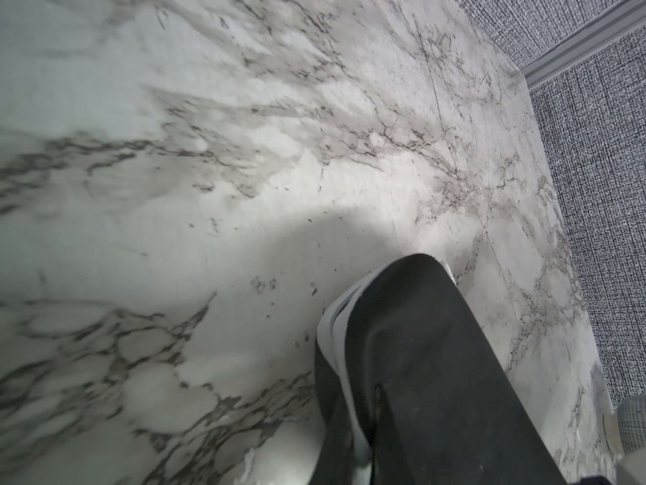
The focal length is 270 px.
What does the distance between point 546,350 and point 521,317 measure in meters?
0.068

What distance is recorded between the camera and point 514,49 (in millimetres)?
451

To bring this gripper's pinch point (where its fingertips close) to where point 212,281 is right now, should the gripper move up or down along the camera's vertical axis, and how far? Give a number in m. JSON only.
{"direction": "up", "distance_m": 0.040}

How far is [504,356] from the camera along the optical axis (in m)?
0.205

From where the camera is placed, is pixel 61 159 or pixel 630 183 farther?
pixel 630 183

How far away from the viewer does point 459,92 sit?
0.840ft

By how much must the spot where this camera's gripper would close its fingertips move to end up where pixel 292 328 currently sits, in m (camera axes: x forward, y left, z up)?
(0.015, 0.023, 0.020)

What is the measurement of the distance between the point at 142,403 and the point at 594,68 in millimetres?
767

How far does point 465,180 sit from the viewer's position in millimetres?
225

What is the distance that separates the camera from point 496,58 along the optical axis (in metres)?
0.369

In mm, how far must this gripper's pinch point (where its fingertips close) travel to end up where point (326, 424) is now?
17

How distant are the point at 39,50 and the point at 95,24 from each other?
0.018 meters

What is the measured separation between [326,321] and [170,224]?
0.064m

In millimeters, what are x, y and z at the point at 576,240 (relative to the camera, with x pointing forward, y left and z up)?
(490, -513, 4)

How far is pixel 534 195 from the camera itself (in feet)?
1.162

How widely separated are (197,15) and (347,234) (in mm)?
102

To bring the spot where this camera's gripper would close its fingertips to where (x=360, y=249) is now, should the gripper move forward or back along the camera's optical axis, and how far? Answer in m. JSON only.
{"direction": "forward", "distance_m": 0.044}

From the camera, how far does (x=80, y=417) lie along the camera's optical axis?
0.241 feet

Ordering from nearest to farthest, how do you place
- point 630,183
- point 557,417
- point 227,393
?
point 227,393
point 557,417
point 630,183

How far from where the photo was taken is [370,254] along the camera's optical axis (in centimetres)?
14.1

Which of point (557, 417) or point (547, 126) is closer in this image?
point (557, 417)

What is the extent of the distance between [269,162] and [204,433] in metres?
0.092

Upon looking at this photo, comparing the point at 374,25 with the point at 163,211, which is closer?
the point at 163,211

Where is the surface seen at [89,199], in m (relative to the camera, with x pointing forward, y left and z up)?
(0.084, 0.064, 0.011)

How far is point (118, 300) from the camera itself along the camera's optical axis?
82mm

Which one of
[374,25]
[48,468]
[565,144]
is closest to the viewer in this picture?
[48,468]

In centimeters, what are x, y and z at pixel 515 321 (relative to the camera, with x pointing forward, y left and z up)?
(23.0, -17.8, -6.9)
